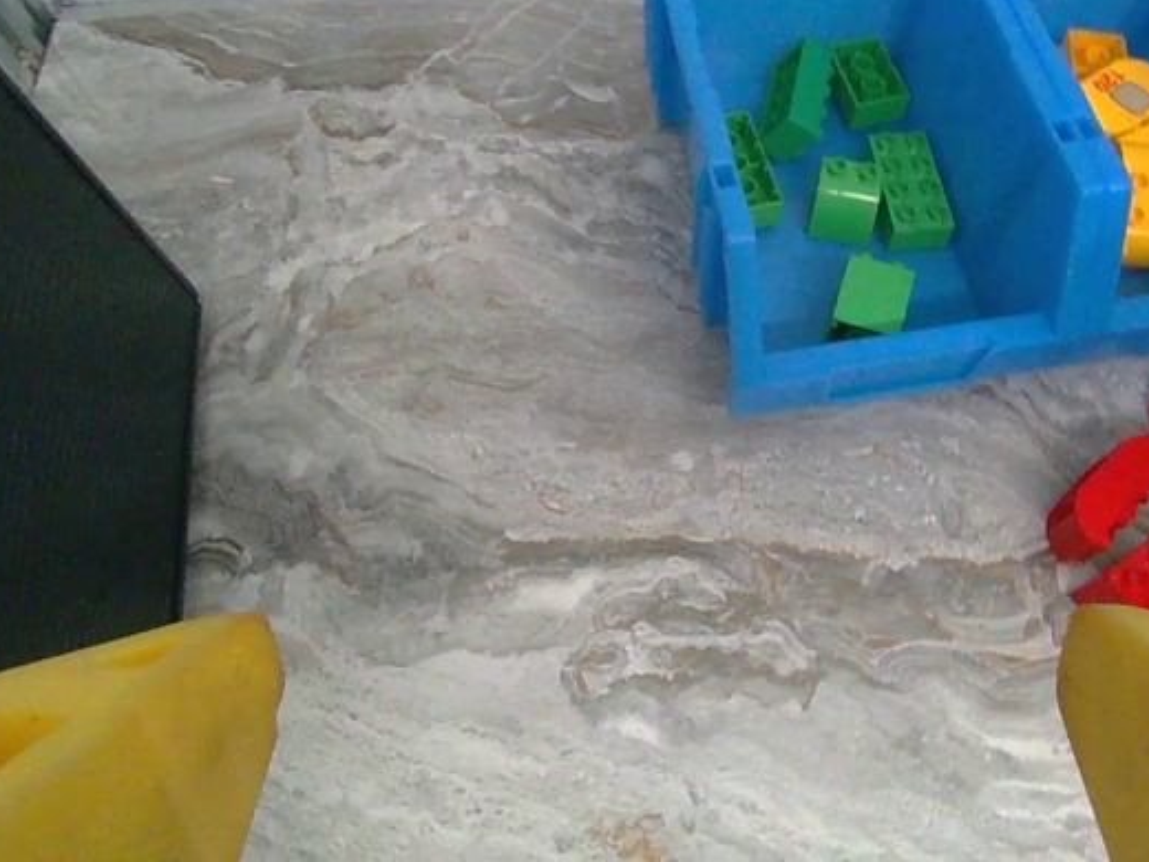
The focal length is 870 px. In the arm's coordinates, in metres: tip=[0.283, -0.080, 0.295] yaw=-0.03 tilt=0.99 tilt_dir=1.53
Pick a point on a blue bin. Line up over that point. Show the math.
Blue bin: pixel (931, 365)
Going straight down, the gripper lands at: (657, 803)
Offset right in the image ≈ 0.118 m
Offset up in the image ≈ 0.165 m
Image right, in the arm's axes = (cos(yaw), sin(yaw)) = (cos(-0.03), sin(-0.03)) = (1.000, -0.030)
Image up, in the arm's axes = (-sin(yaw), cos(yaw)) = (0.030, 1.000)
Move = offset right * image right + offset up * image up = 0.118 * (1.000, -0.030) + 0.165 * (0.030, 1.000) = (0.123, 0.161) m
Goal = tip + move = (0.283, -0.080) + (0.123, 0.161) = (0.406, 0.081) m
Distance to move = sqrt(0.123^2 + 0.161^2) = 0.203 m
Already lined up (within 0.02 m)? 0.203 >= 0.02, so no
